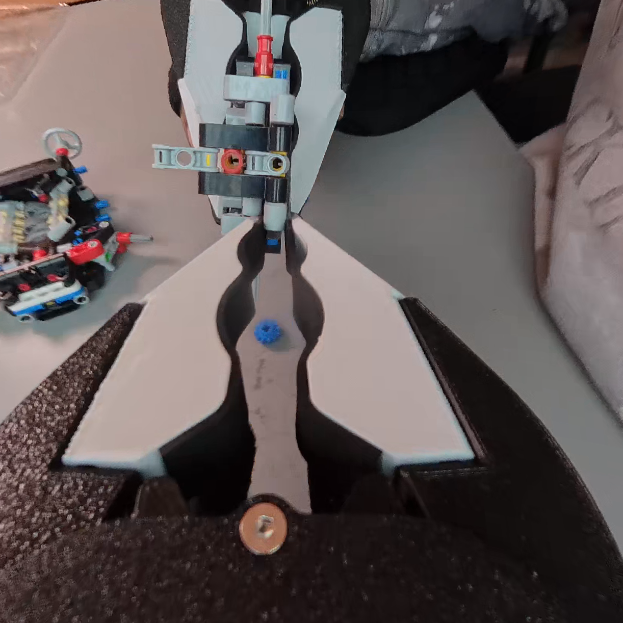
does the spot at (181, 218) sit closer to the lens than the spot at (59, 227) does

No

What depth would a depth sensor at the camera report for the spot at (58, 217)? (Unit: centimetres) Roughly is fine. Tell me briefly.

Close to 23 cm.

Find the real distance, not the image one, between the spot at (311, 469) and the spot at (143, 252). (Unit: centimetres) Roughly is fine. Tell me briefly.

Estimated: 17 cm.

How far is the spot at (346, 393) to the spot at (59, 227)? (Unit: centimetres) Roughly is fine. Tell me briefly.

Roughly 22 cm in a straight line.

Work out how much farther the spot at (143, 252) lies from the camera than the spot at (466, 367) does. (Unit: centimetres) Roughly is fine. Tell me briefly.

by 17 cm

